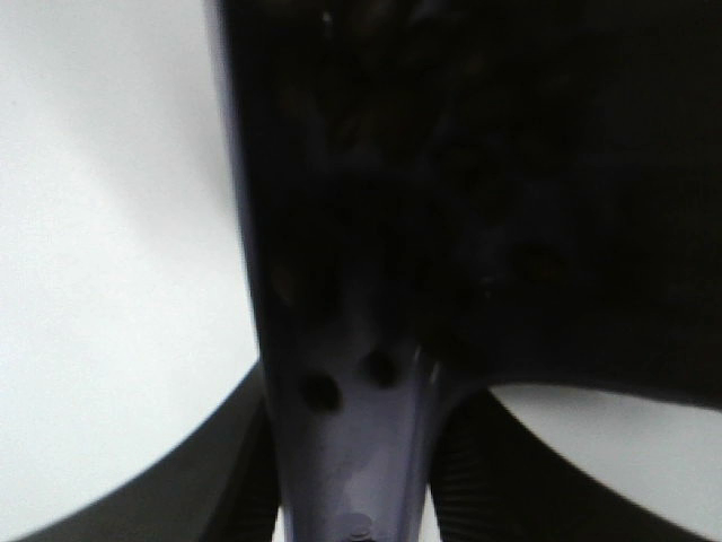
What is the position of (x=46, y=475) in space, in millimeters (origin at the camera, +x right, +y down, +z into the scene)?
(-130, 96, 235)

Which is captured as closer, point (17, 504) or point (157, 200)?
point (157, 200)

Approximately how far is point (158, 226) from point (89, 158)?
0.02 meters

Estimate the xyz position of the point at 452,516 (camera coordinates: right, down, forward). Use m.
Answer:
(0.016, 0.047, 0.097)

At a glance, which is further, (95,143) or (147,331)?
(147,331)

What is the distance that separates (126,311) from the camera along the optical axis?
5.81 inches

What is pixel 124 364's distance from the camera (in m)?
0.16

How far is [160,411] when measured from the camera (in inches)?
6.87

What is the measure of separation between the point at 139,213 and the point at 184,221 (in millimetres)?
11

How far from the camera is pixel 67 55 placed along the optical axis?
104 mm

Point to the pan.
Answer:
(246, 225)

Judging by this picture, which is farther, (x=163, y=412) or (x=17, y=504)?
(x=17, y=504)

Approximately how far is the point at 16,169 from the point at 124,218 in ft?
0.09

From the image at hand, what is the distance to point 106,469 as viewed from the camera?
21.3 centimetres

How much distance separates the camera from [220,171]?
0.358 ft

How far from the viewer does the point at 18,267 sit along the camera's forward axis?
150 mm

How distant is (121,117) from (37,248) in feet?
0.18

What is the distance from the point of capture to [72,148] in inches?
4.64
